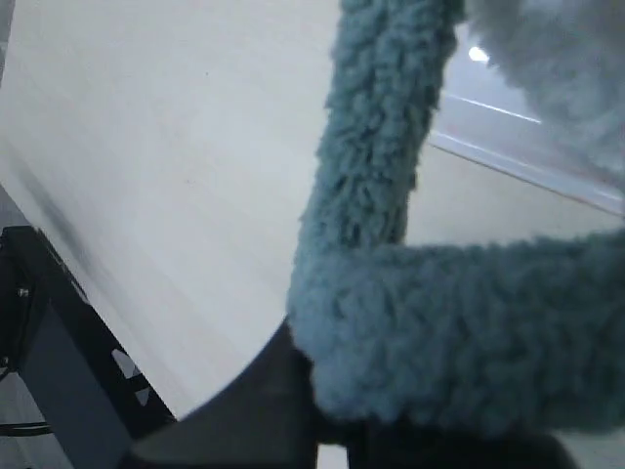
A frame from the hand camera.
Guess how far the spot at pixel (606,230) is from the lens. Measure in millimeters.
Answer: 163 mm
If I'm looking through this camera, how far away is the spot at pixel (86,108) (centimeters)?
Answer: 40.3 cm
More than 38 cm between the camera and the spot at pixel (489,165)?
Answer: no
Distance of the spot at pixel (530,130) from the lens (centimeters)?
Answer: 17.7 cm
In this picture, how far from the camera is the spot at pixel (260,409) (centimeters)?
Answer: 6.6 cm
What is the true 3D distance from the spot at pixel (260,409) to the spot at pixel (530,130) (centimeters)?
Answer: 15.2 cm
